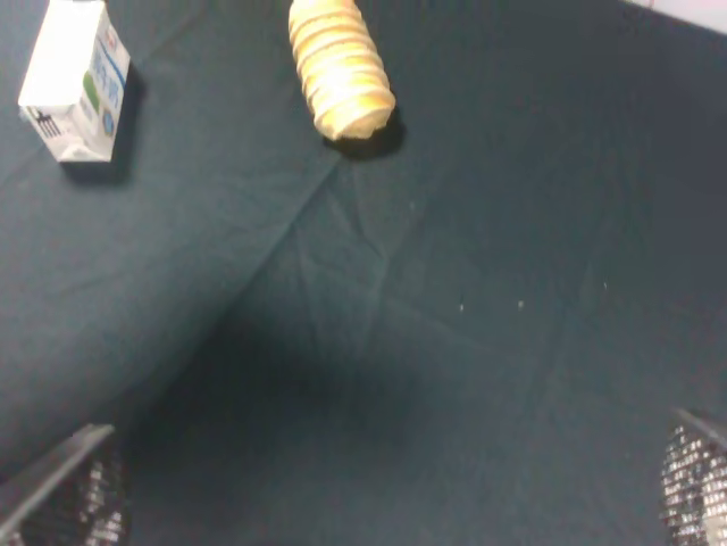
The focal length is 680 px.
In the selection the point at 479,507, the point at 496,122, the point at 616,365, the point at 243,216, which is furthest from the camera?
the point at 496,122

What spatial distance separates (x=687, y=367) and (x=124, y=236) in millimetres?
393

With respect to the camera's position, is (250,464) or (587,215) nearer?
(250,464)

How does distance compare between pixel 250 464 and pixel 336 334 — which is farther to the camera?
pixel 336 334

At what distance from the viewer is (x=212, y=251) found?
0.488 meters

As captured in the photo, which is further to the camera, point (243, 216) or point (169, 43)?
point (169, 43)

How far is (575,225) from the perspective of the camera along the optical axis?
1.643ft

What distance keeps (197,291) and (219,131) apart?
14.5cm

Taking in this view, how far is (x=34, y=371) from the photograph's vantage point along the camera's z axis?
444 millimetres

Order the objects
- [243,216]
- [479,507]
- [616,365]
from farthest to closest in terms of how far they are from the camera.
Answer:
[243,216], [616,365], [479,507]

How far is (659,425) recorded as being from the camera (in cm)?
42.4

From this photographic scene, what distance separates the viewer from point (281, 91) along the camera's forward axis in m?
0.569

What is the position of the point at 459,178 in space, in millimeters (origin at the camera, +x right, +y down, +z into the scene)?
(75, -76, 524)

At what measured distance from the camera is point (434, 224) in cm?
50.1

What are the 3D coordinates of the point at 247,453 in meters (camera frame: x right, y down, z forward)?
(-0.069, 0.106, 0.415)

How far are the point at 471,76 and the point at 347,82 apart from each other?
122 millimetres

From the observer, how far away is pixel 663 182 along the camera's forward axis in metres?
0.522

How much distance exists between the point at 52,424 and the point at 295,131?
0.276m

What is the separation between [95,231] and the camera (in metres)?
0.497

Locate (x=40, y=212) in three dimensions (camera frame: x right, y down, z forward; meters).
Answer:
(-0.234, -0.048, 0.505)

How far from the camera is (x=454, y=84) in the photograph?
574 mm

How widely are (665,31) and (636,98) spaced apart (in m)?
0.090

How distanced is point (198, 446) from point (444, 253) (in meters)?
0.211
